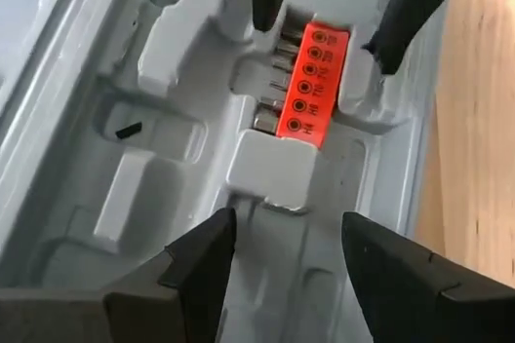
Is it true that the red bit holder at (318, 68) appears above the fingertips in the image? yes
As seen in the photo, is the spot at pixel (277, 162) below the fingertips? no
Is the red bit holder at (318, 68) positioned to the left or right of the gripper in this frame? right
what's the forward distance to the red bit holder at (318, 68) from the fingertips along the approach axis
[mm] 22
